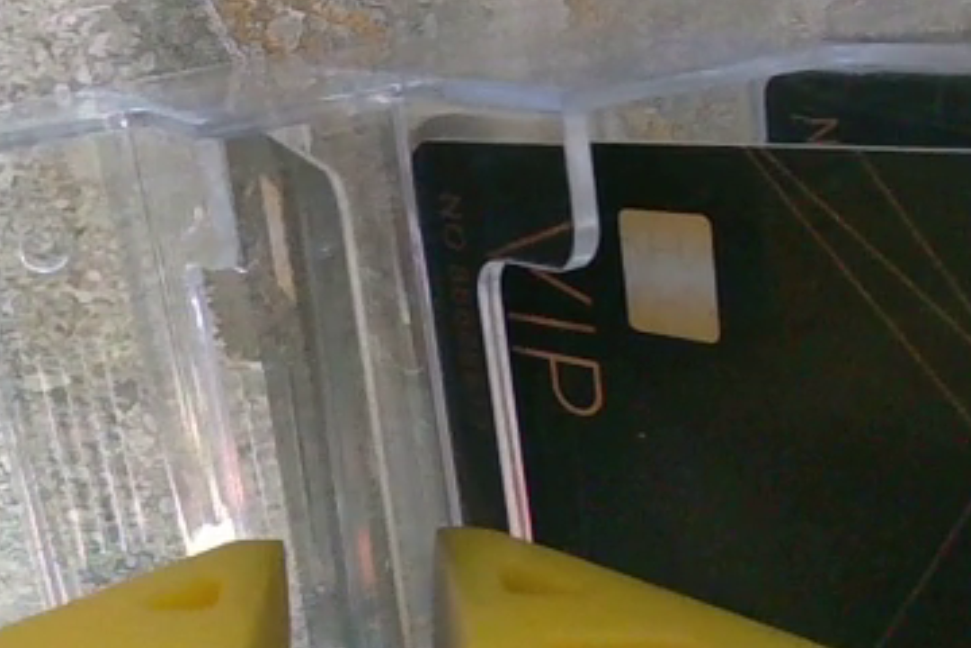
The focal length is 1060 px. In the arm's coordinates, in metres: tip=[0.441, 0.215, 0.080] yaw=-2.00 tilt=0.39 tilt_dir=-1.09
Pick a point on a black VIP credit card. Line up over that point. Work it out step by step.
Black VIP credit card: pixel (778, 400)
Where the gripper would land: (255, 379)
Offset right in the picture ~ 0.030 m
Offset up in the picture ~ 0.018 m
Picture right, in the arm's axes = (cos(yaw), sin(yaw)) = (cos(-2.00), sin(-2.00)) = (-0.416, -0.909)
Picture up, in the arm's axes = (-sin(yaw), cos(yaw)) = (0.909, -0.416)
Move = offset right * picture right + offset up * picture up = 0.030 * (-0.416, -0.909) + 0.018 * (0.909, -0.416) = (0.004, -0.035) m
New position = tip + move = (0.441, 0.215) + (0.004, -0.035) = (0.445, 0.180) m
Distance to move = sqrt(0.004**2 + (-0.035)**2) = 0.035 m
Lined up already (within 0.02 m)? 0.035 >= 0.02, so no
